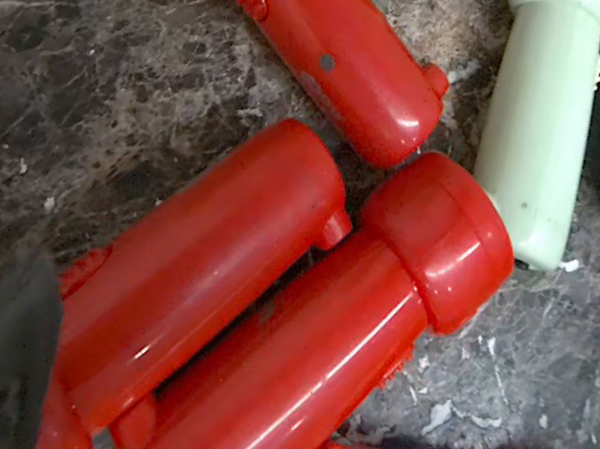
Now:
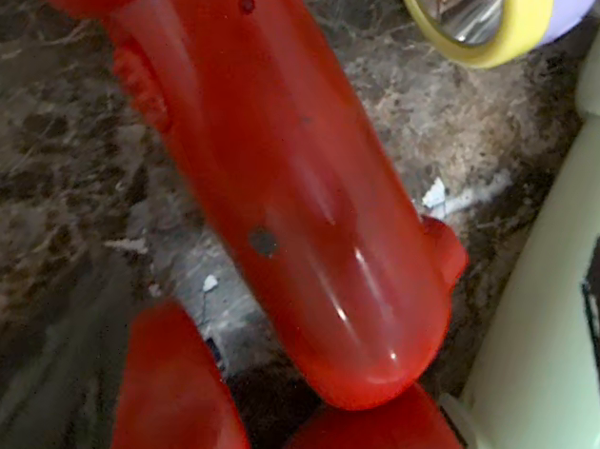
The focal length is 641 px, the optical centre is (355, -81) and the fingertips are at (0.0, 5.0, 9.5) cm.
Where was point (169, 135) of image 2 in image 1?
[267, 20]
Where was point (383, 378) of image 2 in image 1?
[411, 141]
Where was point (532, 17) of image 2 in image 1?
out of view
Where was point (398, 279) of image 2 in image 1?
[406, 82]
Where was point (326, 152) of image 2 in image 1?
[352, 10]
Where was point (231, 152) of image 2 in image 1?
[301, 15]
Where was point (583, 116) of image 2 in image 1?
[513, 11]
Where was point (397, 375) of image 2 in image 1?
[417, 136]
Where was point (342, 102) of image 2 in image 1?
out of view
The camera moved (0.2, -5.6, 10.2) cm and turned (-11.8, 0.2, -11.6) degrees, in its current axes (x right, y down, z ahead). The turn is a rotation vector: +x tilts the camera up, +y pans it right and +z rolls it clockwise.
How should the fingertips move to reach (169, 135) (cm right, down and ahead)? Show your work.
In image 1: (267, 20)
Lens distortion: small
Corrected for the turn = (267, 20) rotated by (11.8, -0.2, 11.6) degrees = (260, -132)
Shift in y = -132 − 135 = -267 px
Pixels from centre = -132 − (-81) = -51 px
Depth = (focal length × move down − pixels from centre × move ahead) ÷ shift = (641 × (-5.6) − (-51) × 10.2) ÷ (-267) = (-3589.6 − (-520.2)) ÷ (-267) = -3069.4 ÷ (-267) = 11.5 cm
Right of the camera ≈ -3.3 cm
Down from the camera ≈ 3.6 cm
Offset = (right, down, depth) − fingertips = (-3.3, 3.6, 11.5) − (0.0, 5.0, 9.5) = (-3.3, -1.4, 2.0) cm
Is that point where the fingertips would close? no
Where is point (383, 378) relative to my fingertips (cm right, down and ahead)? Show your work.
In image 1: (411, 141)
Lens distortion: small
Corrected for the turn = (411, 141) rotated by (11.8, -0.2, 11.6) degrees = (375, 8)
Shift in y = 8 − 378 = -370 px
Pixels from centre = 8 − (-81) = 89 px
Depth = (focal length × move down − pixels from centre × move ahead) ÷ shift = (641 × (-5.6) − 89 × 10.2) ÷ (-370) = (-3589.6 − 907.8) ÷ (-370) = -4497.4 ÷ (-370) = 12.2 cm
Right of the camera ≈ 0.5 cm
Down from the camera ≈ 8.2 cm
Offset = (right, down, depth) − fingertips = (0.5, 8.2, 12.2) − (0.0, 5.0, 9.5) = (0.5, 3.2, 2.7) cm
Is that point where the fingertips would close? no
